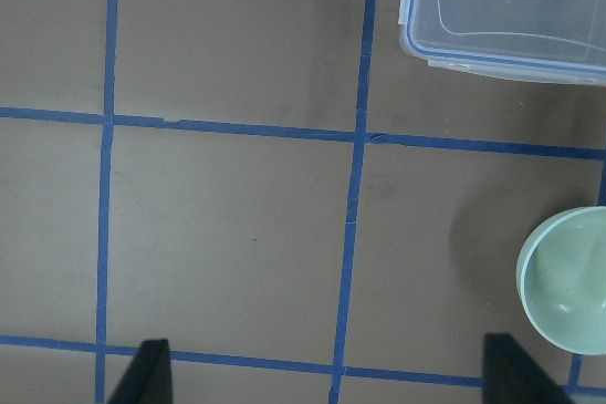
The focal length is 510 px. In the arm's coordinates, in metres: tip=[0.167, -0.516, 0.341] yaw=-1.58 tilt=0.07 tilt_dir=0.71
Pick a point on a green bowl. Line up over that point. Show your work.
Green bowl: pixel (576, 265)
Where the gripper would land: (314, 200)
Error right in the image ≈ 0.252 m
Error up in the image ≈ -0.068 m
Image right, in the arm's axes = (cos(yaw), sin(yaw)) = (cos(-1.58), sin(-1.58)) = (-0.009, -1.000)
Image up, in the arm's axes = (-sin(yaw), cos(yaw)) = (1.000, -0.009)
Move = error right × image right + error up × image up = 0.252 × (-0.009, -1.000) + (-0.068) × (1.000, -0.009) = (-0.070, -0.251) m
New position = tip + move = (0.167, -0.516) + (-0.070, -0.251) = (0.097, -0.767) m
Distance to move = √((-0.070)² + (-0.251)²) = 0.261 m
Lined up to begin with (within 0.02 m)? 0.261 ≥ 0.02, so no
